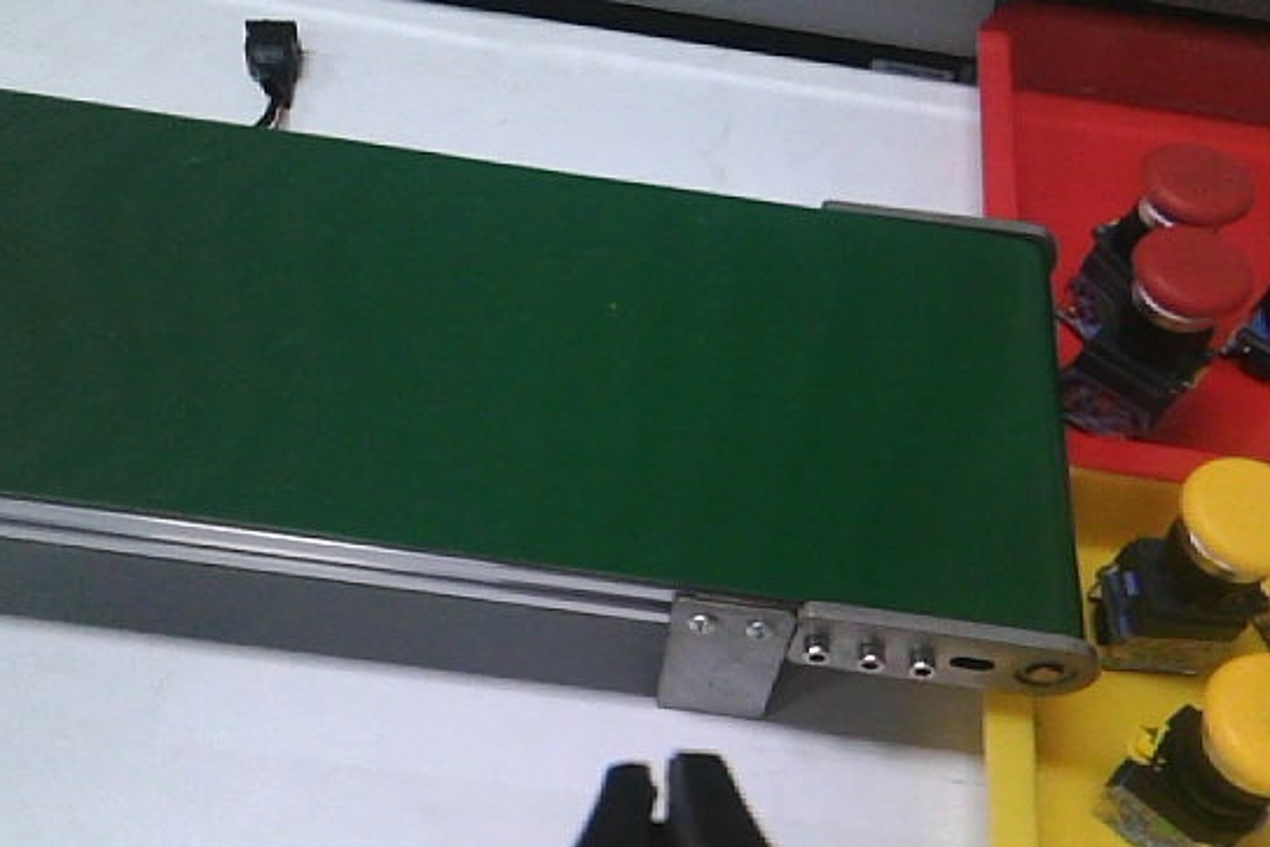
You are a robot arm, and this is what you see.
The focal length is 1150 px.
the red button near (x=1198, y=186) span across:
1.4 inches
lens-to-red tray distance:
20.8 inches
viewer distance to the red button near (x=1198, y=186):
15.2 inches
